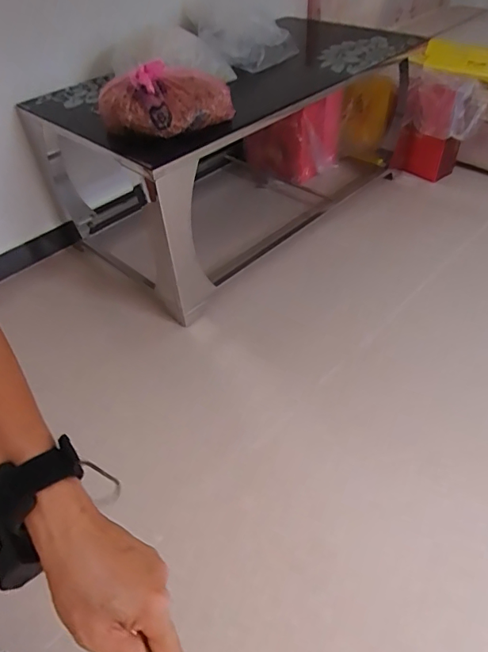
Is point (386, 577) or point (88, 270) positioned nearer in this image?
point (386, 577)

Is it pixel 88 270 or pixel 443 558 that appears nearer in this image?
pixel 443 558

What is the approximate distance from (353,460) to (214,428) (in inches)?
14.30

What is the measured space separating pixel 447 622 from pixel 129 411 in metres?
0.858

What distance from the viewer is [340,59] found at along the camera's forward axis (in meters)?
1.392

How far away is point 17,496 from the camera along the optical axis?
290 mm

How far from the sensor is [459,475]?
1060mm

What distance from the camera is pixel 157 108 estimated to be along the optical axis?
3.541 feet

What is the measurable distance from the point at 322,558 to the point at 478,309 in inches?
50.58

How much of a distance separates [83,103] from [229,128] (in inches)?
19.81

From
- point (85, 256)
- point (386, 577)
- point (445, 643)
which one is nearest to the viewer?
point (445, 643)

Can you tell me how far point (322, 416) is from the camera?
3.915 ft

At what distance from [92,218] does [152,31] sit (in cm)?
65.1

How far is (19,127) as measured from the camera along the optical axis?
1503mm

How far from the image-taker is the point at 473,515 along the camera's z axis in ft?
3.251

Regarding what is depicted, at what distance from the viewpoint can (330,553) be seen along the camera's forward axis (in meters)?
0.941

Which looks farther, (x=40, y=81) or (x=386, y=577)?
(x=40, y=81)

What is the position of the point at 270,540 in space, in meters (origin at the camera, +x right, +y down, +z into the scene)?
(0.057, 0.459, 0.970)

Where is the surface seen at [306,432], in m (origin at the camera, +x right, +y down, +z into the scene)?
(0.158, 0.271, 1.153)

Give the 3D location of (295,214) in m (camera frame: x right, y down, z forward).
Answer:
(0.202, -0.440, 1.789)

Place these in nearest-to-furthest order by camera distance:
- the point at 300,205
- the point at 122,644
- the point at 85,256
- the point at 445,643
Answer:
the point at 122,644 → the point at 445,643 → the point at 85,256 → the point at 300,205

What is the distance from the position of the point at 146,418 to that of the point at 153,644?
965mm

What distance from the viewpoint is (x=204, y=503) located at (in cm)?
105.8
